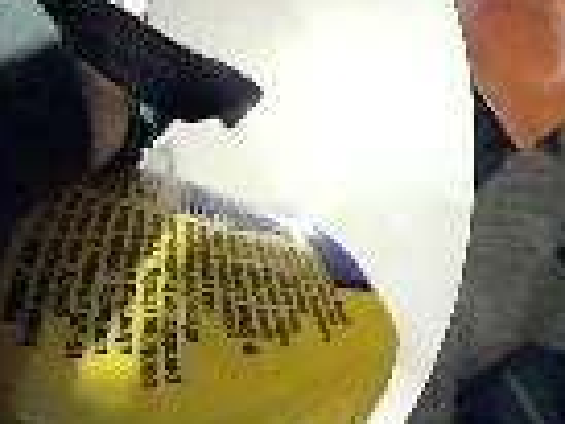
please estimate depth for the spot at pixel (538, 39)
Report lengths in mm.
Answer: 375 millimeters
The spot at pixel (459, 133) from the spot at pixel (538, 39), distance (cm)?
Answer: 47.0 centimeters
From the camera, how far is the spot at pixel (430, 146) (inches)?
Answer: 6.3 inches
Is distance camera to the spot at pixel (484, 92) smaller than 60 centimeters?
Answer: yes
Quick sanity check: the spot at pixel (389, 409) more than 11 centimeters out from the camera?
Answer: yes
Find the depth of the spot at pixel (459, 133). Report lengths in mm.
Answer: 157 millimeters
